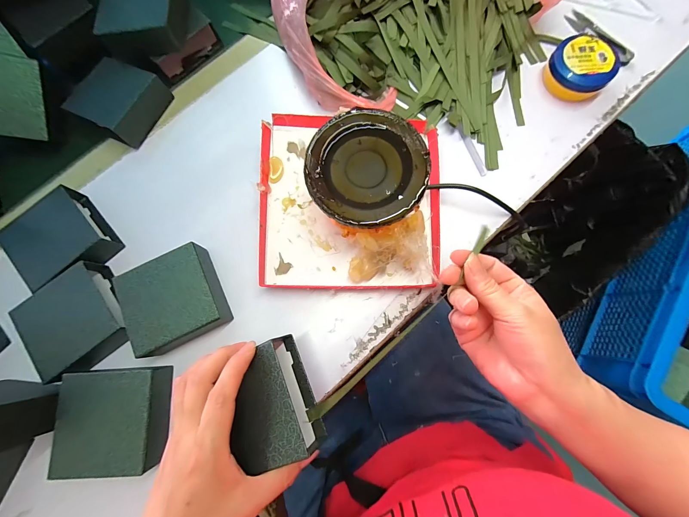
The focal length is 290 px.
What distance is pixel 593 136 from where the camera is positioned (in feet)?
1.164

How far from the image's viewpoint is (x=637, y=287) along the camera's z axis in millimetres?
649

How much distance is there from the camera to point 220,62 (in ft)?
1.366

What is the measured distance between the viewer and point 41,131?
36.4 cm

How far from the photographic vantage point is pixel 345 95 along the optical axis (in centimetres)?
35.6

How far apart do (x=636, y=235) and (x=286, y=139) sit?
872mm

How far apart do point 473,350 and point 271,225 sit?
0.246 metres

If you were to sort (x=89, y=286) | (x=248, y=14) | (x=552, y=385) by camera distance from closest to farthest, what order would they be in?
(x=552, y=385) → (x=89, y=286) → (x=248, y=14)

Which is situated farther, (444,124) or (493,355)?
(444,124)

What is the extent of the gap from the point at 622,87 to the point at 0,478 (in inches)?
31.95

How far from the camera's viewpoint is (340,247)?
13.29 inches

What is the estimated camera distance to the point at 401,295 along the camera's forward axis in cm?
32.7

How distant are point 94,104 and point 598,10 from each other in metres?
0.664

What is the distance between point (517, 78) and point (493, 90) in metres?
0.037

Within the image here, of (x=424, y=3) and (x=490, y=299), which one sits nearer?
(x=490, y=299)

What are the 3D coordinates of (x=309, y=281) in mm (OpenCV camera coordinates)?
(-39, 26, 328)

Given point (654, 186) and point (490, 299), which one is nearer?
point (490, 299)

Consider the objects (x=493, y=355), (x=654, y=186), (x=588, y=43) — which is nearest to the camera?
(x=493, y=355)

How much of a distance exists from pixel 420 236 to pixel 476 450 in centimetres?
24.1

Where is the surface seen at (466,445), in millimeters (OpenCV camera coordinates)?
(136, 208, 326)

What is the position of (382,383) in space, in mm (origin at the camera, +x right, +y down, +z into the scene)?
(57, 188, 441)

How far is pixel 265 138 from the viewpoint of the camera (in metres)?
0.345

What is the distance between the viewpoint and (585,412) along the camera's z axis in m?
0.213
